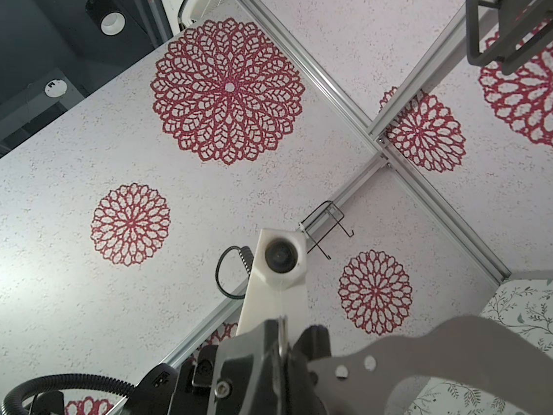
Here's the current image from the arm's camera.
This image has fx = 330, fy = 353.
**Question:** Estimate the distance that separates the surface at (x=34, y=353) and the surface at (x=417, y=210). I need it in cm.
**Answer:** Around 86.6cm, point to point.

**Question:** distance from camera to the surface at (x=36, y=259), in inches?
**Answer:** About 27.9in.

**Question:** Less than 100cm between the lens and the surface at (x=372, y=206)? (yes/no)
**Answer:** yes

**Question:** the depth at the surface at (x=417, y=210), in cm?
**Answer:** The surface at (x=417, y=210) sits about 79.2cm away.

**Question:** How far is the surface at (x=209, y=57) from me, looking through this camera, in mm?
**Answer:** 826mm or so.

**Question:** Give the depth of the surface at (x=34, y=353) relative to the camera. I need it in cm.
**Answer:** Approximately 67.9cm.

